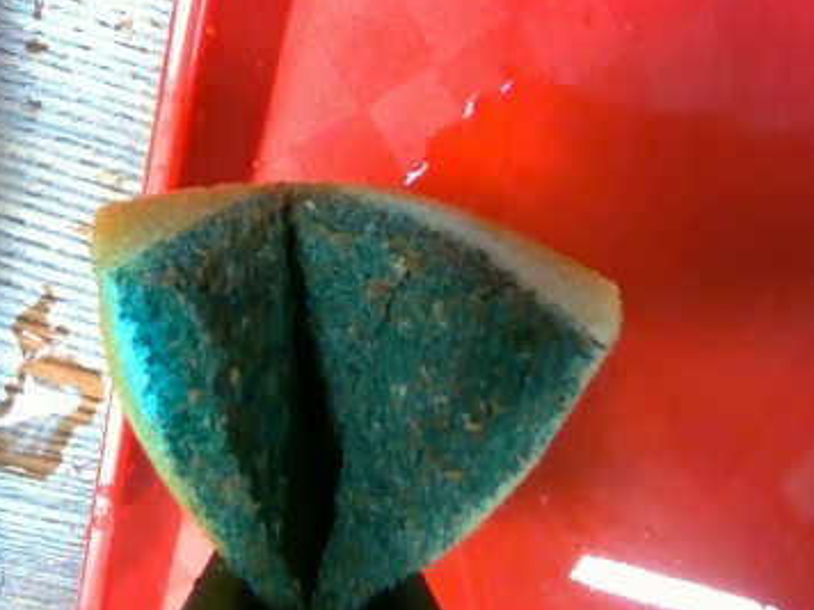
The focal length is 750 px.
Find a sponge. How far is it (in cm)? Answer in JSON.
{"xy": [357, 343], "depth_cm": 7.0}
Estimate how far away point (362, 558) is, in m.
0.068
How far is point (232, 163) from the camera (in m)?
0.114
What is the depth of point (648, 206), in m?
0.117
